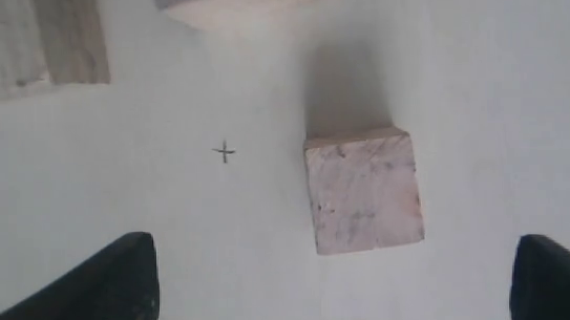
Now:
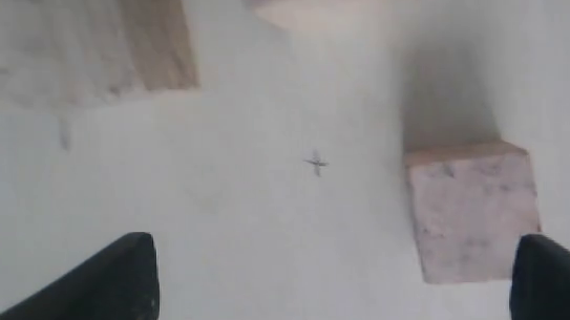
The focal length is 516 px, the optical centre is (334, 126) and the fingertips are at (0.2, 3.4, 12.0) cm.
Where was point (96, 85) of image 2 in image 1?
[5, 79]
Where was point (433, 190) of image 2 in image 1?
[326, 170]
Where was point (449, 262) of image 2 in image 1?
[339, 234]
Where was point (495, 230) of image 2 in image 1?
[380, 203]
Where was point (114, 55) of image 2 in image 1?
[25, 51]
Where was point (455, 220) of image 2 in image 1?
[344, 196]
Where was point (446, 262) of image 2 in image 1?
[337, 235]
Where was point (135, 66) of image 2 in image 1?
[46, 62]
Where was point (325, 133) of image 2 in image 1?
[232, 124]
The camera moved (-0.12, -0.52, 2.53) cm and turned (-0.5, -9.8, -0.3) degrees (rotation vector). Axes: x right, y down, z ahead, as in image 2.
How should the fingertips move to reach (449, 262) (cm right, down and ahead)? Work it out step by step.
Same point in image 1: (339, 234)
Lens distortion: small
Corrected for the turn = (339, 234) rotated by (0.5, 9.8, 0.3) degrees = (428, 231)
Disparity in y = 231 - 262 = -31 px
Pixels from centre = 231 - 126 = 105 px
Depth = (focal length * move down - pixels from centre * move ahead) / disparity = (516 * (-0.52) - 105 * 2.53) / (-31) = (-268.32 - 265.65) / (-31) = -533.97 / (-31) = 17.2 cm
Right of the camera = (x - centre x) * depth / focal length = (449 - 334) * 17.2 / 516 = 3.8 cm
Down from the camera = (y - centre y) * depth / focal length = (262 - 126) * 17.2 / 516 = 4.5 cm
Offset = (right, down, depth) - fingertips = (3.8, 4.5, 17.2) - (0.2, 3.4, 12.0) = (3.6, 1.1, 5.2) cm
Between the fingers? no
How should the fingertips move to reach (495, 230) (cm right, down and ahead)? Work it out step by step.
Same point in image 1: (380, 203)
Lens distortion: small
Corrected for the turn = (380, 203) rotated by (0.5, 9.8, 0.3) degrees = (471, 201)
Disparity in y = 201 - 230 = -29 px
Pixels from centre = 201 - 126 = 75 px
Depth = (focal length * move down - pixels from centre * move ahead) / disparity = (516 * (-0.52) - 75 * 2.53) / (-29) = (-268.32 - 189.75) / (-29) = -458.07 / (-29) = 15.8 cm
Right of the camera = (x - centre x) * depth / focal length = (495 - 334) * 15.8 / 516 = 4.9 cm
Down from the camera = (y - centre y) * depth / focal length = (230 - 126) * 15.8 / 516 = 3.2 cm
Offset = (right, down, depth) - fingertips = (4.9, 3.2, 15.8) - (0.2, 3.4, 12.0) = (4.7, -0.2, 3.8) cm
Between the fingers? no
